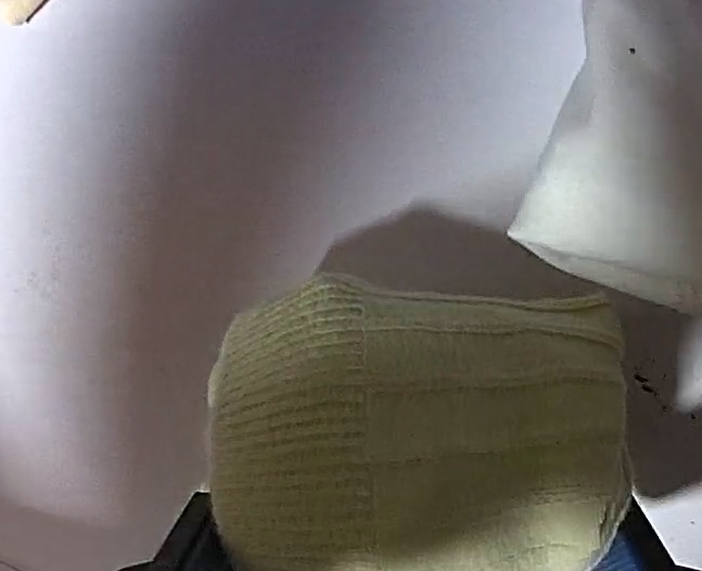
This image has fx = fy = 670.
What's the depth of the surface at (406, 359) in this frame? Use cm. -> 10.1cm
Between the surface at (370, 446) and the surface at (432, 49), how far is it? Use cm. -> 9.3cm
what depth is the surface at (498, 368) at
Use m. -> 0.100m
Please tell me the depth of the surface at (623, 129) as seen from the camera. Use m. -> 0.105m
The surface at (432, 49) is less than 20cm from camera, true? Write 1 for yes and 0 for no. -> 1
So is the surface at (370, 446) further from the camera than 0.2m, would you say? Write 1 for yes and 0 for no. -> 0
